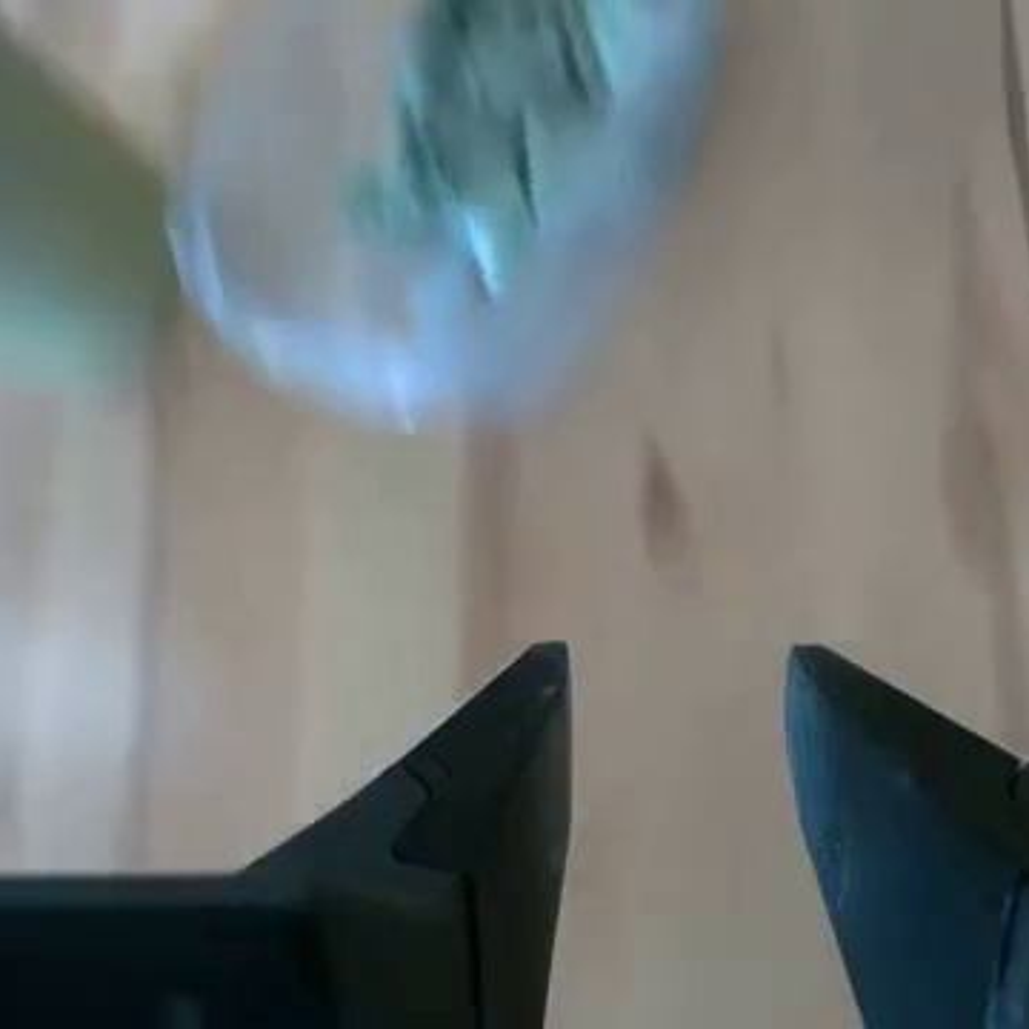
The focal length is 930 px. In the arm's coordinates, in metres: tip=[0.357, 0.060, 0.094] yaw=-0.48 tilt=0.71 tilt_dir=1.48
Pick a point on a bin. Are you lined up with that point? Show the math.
Bin: at (435, 198)
Going straight down, the gripper lands at: (782, 735)
Offset right in the image ≈ -0.068 m
Offset up in the image ≈ 0.121 m
Image right, in the arm's axes = (cos(yaw), sin(yaw)) = (cos(-0.48), sin(-0.48)) = (0.887, -0.462)
Image up, in the arm's axes = (-sin(yaw), cos(yaw)) = (0.462, 0.887)
Move = offset right * image right + offset up * image up = -0.068 * (0.887, -0.462) + 0.121 * (0.462, 0.887) = (-0.004, 0.139) m
Goal = tip + move = (0.357, 0.060) + (-0.004, 0.139) = (0.353, 0.199) m
Length of the move = sqrt((-0.004)^2 + 0.139^2) = 0.139 m
Lined up (within 0.02 m)? 0.139 >= 0.02, so no
